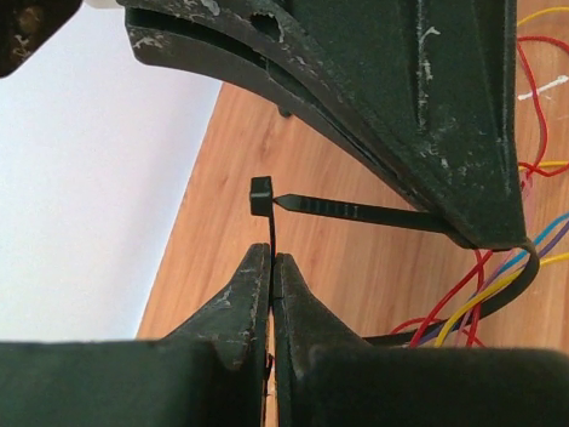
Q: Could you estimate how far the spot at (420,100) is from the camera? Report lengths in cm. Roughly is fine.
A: 11
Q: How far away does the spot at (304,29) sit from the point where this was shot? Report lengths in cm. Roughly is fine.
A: 11
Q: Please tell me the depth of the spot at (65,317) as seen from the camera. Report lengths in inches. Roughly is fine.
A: 20
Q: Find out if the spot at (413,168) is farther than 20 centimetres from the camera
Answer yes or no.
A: No
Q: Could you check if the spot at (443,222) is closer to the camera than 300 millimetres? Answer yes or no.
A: Yes
